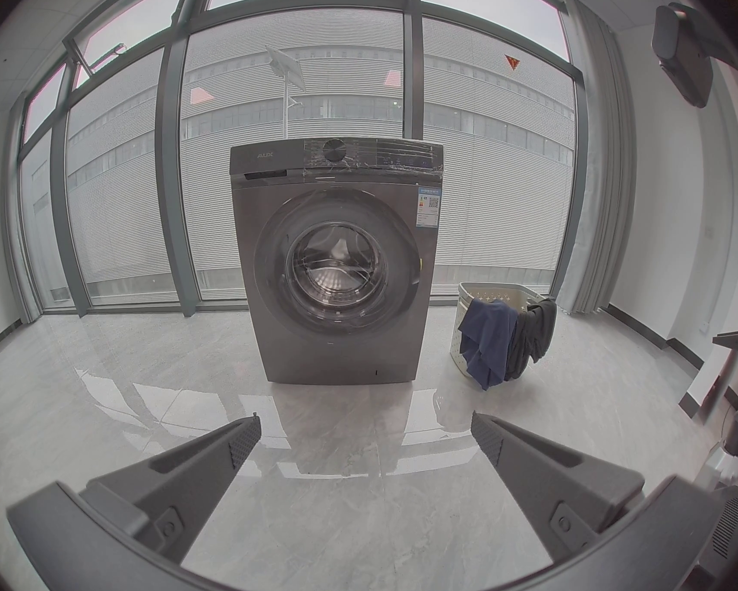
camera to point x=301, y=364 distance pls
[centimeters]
~77.5cm

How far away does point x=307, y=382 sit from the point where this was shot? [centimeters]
~81.2cm

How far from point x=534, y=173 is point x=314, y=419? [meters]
~2.043m

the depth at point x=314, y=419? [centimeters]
~68.4cm

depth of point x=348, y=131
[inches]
~44.0in

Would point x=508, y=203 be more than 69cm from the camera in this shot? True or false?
true

